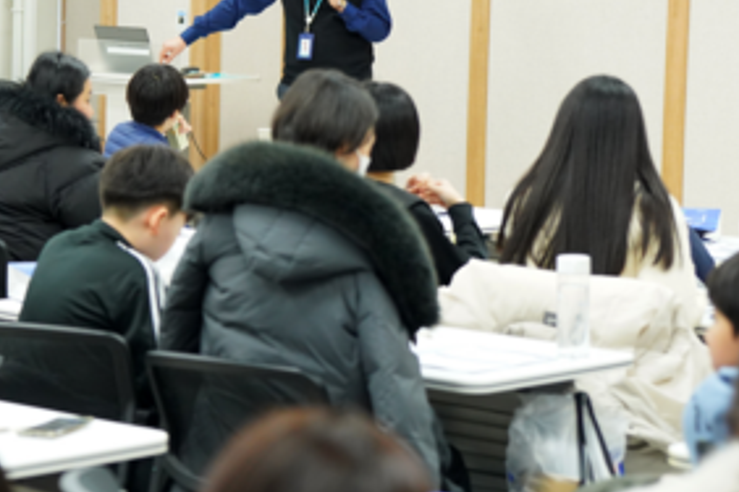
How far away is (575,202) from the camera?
4284 mm

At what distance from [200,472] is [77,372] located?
0.35 meters

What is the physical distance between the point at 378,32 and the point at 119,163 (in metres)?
4.13

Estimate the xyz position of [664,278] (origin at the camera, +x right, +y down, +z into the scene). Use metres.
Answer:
(0.68, 0.07, 4.32)

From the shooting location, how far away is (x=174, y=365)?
3.44 m

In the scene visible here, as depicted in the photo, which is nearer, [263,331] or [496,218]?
[263,331]

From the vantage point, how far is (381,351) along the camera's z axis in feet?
11.3

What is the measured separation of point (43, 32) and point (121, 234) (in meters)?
6.59

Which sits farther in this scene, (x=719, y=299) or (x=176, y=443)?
(x=176, y=443)

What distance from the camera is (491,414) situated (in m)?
4.15

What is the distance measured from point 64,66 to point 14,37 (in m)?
4.50

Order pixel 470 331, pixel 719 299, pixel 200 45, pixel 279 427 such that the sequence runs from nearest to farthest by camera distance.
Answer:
1. pixel 279 427
2. pixel 719 299
3. pixel 470 331
4. pixel 200 45

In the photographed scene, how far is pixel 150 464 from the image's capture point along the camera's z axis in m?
3.68

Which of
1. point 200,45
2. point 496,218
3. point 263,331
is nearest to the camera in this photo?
point 263,331

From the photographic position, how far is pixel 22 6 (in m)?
10.1

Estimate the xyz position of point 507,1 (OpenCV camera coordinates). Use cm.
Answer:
(68, -122, 904)

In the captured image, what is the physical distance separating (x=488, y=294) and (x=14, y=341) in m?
1.11

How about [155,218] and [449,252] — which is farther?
[449,252]

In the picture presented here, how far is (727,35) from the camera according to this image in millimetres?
8457

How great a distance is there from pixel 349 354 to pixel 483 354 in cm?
53

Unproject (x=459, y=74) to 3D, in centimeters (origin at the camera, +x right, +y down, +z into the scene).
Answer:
(46, -88, 925)

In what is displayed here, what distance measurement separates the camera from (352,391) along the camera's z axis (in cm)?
352

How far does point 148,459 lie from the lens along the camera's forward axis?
3724 mm
